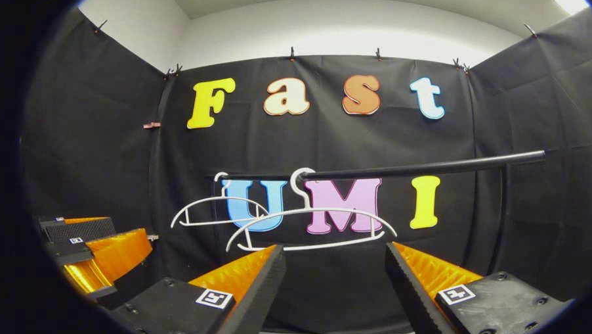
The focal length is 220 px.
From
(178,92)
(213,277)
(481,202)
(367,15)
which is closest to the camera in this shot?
(213,277)

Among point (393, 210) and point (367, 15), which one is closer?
point (393, 210)

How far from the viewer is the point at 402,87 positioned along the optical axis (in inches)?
38.62

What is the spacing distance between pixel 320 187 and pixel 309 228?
8.65 inches

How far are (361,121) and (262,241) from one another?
32.39 inches

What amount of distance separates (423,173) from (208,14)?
7.959 ft

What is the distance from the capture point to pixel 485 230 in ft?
2.451

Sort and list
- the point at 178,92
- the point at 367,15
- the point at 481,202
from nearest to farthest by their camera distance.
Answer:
the point at 481,202, the point at 178,92, the point at 367,15

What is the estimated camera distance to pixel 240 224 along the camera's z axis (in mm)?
973

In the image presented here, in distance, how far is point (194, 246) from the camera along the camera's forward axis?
0.971 m

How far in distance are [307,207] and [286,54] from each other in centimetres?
114.7

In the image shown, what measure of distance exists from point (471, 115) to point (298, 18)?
1.697 m

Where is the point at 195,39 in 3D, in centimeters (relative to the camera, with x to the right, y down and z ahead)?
(-100.6, -128.2, 145.5)

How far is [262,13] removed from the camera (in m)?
1.507

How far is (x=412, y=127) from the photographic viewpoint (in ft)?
3.116

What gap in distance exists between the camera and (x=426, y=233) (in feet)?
2.880

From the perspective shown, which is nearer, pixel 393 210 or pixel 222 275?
pixel 222 275

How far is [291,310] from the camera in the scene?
2.985ft

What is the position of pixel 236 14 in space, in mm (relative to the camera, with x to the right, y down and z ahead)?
(-679, -1640, 1499)

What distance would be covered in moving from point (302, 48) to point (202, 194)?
3.671 ft

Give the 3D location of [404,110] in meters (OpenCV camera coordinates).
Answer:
(0.564, -0.336, 0.965)

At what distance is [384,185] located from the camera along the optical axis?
0.933 m
